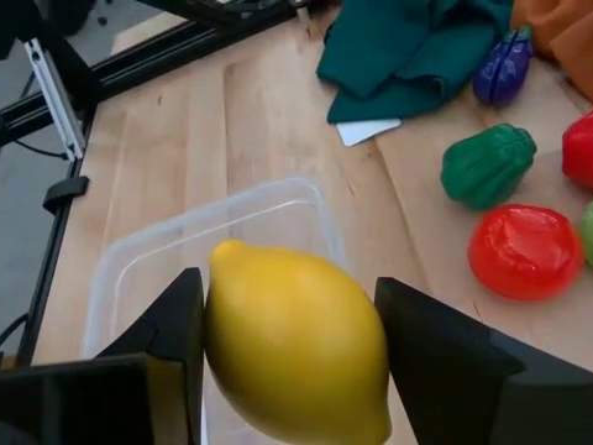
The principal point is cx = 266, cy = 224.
In millimeters, what is the displacement from the camera's optical center to the small purple vegetable? Use the axes x right, y down, z forward. -> 175, -111, 289
If the camera's axes are x right, y down, z forward, what are the coordinates of the yellow lemon relative to the camera, in millimeters? -> 7, 25, 82
